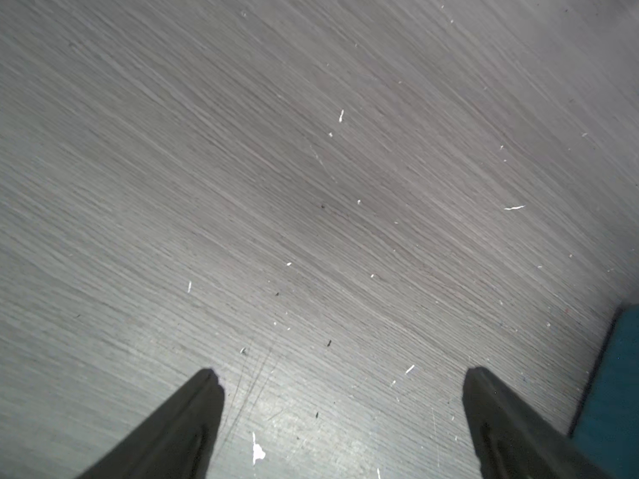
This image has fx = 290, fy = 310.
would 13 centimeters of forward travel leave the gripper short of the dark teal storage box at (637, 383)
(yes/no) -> No
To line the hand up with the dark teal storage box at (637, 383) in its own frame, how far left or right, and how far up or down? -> You'd move 26.5 centimeters right and 14.2 centimeters down.
